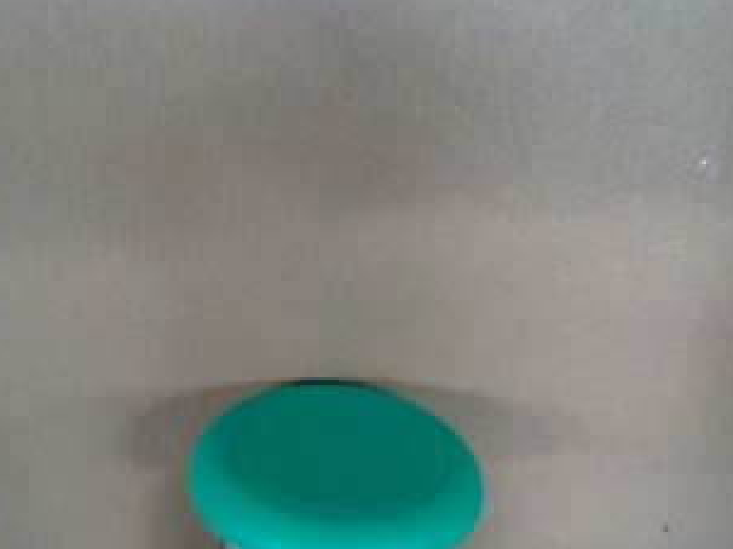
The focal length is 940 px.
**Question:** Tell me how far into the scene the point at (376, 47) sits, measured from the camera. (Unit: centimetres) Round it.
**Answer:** 12 cm

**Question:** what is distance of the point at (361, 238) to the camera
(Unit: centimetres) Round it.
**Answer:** 13 cm

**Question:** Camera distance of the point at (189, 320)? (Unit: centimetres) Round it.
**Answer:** 13 cm

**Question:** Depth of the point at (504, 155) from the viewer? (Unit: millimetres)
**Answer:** 128 mm

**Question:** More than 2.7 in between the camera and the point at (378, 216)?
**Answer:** Yep

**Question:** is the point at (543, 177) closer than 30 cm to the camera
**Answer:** Yep

